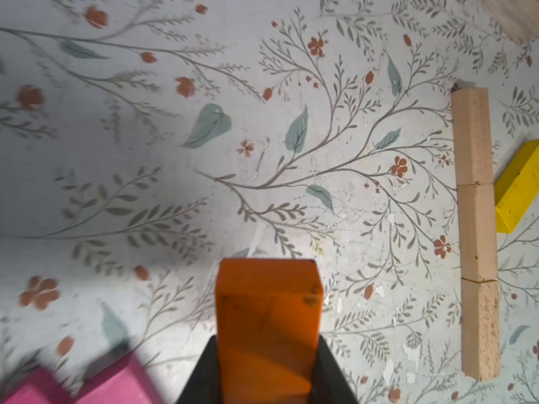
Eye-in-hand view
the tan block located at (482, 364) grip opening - 2.9cm
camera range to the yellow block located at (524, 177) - 23.4cm
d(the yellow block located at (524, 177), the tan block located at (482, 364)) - 15.3cm
